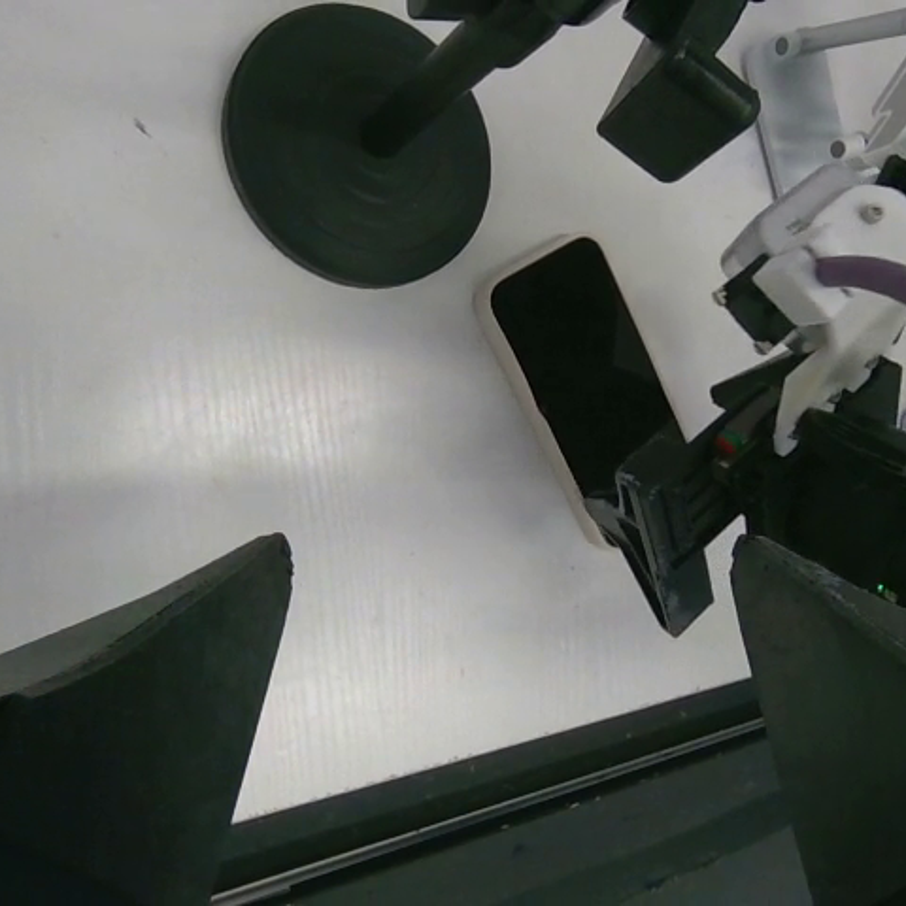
By how much, and which way, is the phone at pixel (557, 321) off to the side of the gripper?
[a] 2.0 cm to the right
[b] 2.0 cm to the left
a
If the gripper moves 10 cm in the direction it points, is it still short of the phone at pixel (557, 321), or not?
[a] Yes
[b] No
a
